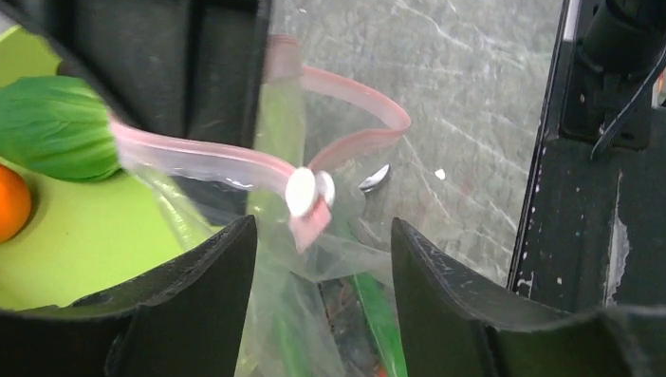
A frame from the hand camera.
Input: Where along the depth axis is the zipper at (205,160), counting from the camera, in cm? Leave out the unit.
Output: 13.3
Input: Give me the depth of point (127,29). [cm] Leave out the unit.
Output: 12.3
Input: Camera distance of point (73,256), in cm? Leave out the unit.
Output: 37.7
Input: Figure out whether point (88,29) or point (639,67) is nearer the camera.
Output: point (88,29)
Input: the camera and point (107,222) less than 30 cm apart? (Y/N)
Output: N
